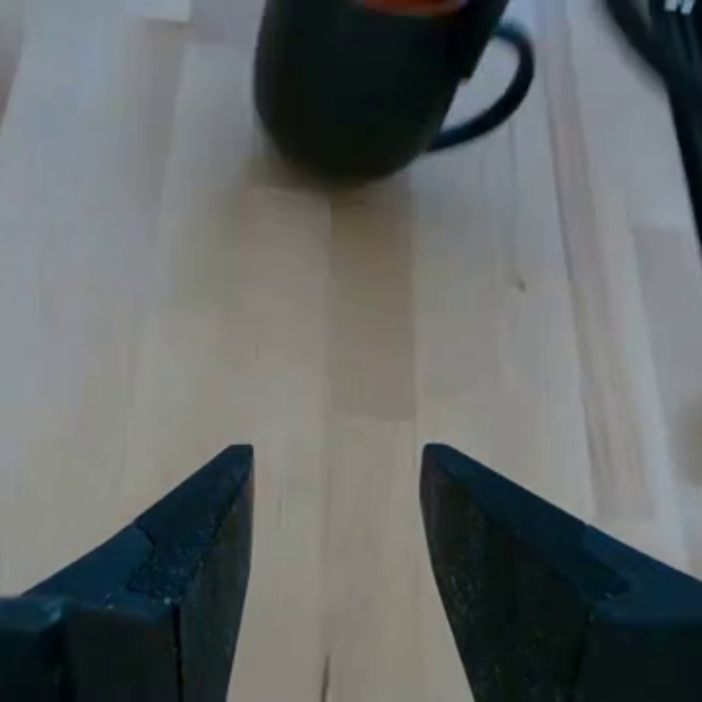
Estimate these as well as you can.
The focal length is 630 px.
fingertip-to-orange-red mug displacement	3.2 cm right, then 7.3 cm up, then 21.6 cm forward
